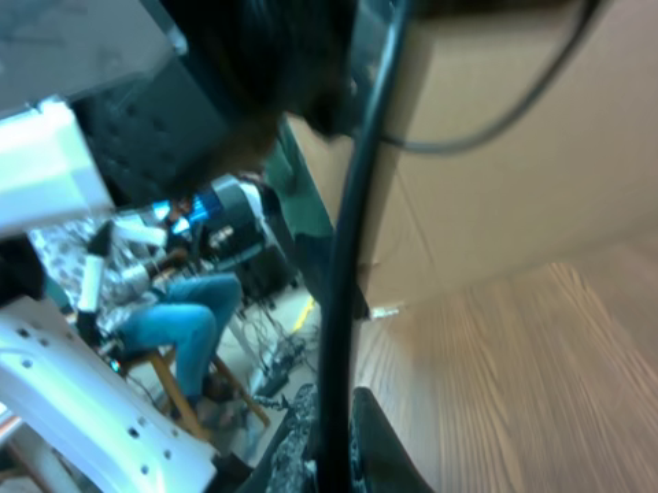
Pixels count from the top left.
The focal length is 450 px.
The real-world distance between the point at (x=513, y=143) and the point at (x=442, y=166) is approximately 13 centimetres.
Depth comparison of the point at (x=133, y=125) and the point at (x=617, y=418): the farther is the point at (x=617, y=418).
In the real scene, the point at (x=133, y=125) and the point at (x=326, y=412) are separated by 15 centimetres, point to point.
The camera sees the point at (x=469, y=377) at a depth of 59 centimetres.
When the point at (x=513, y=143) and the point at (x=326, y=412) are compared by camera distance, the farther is the point at (x=513, y=143).
